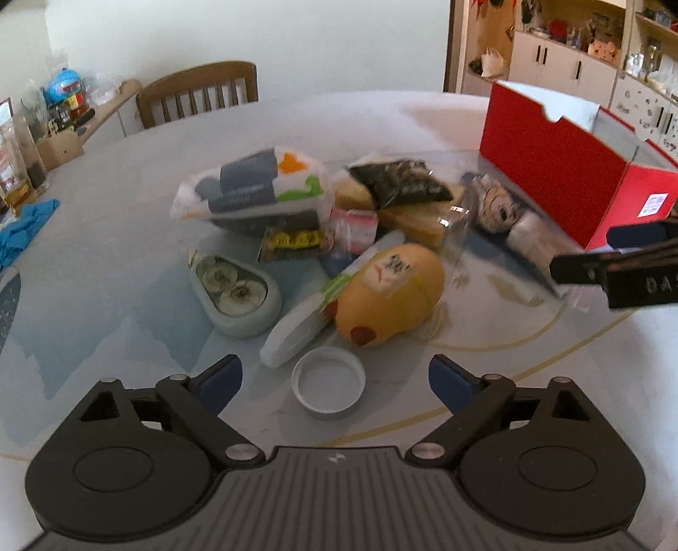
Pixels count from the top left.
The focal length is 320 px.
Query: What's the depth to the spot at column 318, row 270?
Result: 230 millimeters
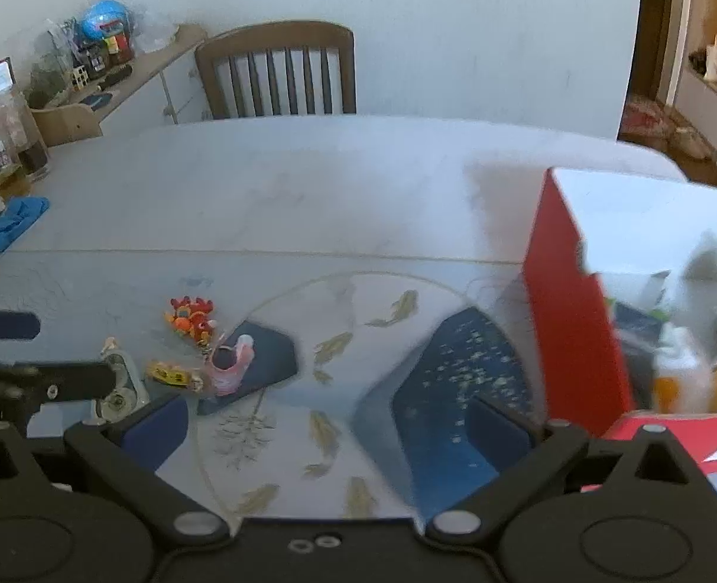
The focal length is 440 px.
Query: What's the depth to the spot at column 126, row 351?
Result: 329 millimeters
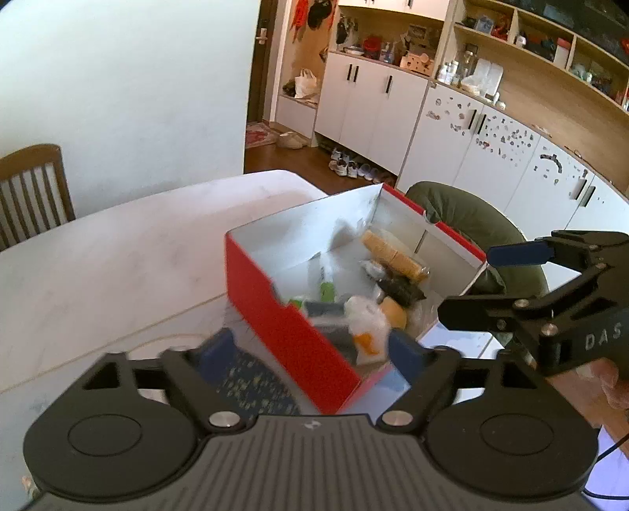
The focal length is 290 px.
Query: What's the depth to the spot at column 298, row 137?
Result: 2571 millimeters
